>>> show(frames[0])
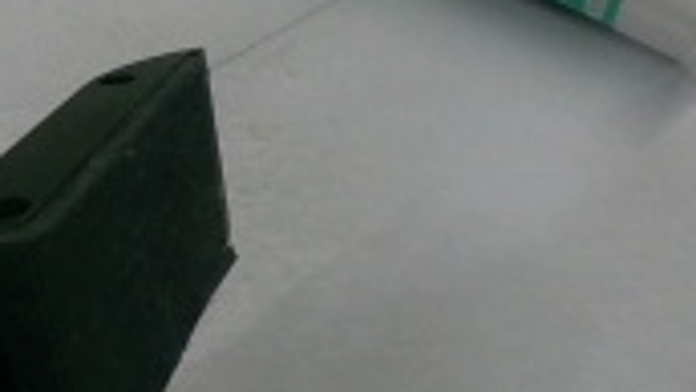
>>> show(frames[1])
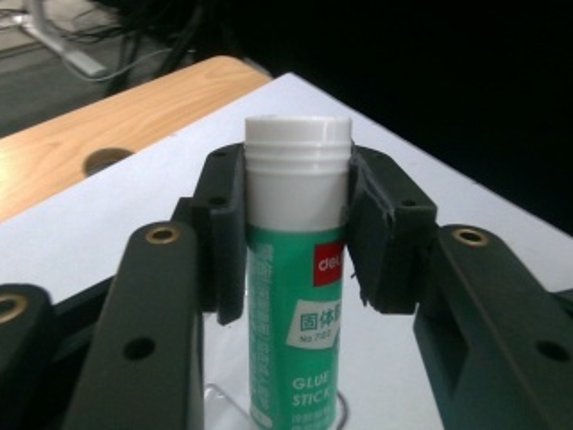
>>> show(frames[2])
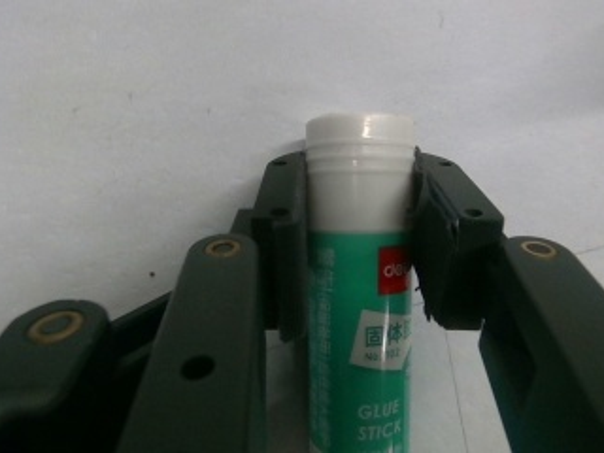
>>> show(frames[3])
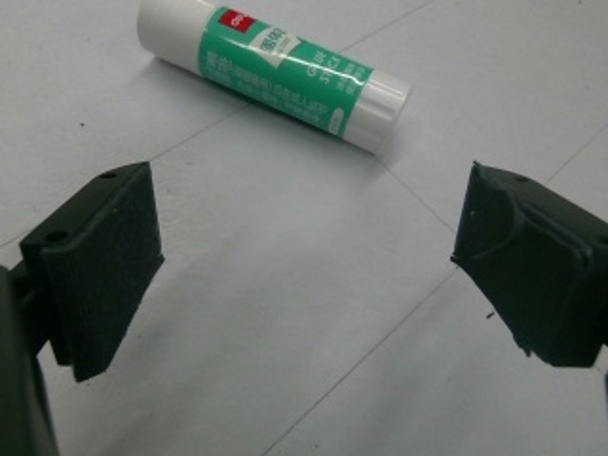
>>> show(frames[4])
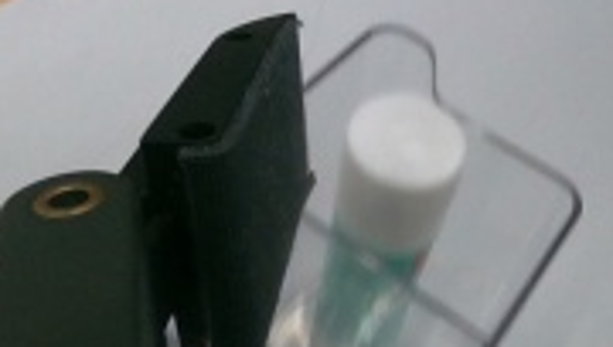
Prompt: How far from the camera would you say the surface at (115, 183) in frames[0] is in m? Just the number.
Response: 0.083

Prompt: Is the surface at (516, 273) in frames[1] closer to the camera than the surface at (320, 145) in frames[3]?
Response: Yep.

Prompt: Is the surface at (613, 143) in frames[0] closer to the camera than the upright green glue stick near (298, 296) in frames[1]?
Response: Nope.

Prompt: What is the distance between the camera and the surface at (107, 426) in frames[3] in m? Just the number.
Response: 0.102

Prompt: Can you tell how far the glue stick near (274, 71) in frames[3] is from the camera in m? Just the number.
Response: 0.134

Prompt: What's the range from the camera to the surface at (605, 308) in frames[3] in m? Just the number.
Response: 0.072

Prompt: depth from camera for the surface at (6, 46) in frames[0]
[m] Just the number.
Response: 0.152

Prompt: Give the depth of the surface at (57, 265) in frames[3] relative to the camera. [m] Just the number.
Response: 0.065

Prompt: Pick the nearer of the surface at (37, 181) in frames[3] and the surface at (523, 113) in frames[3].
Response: surface at (37, 181) in frames[3]

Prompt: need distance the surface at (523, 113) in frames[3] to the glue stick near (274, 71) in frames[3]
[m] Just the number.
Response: 0.103

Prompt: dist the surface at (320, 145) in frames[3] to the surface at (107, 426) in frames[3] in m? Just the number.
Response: 0.109

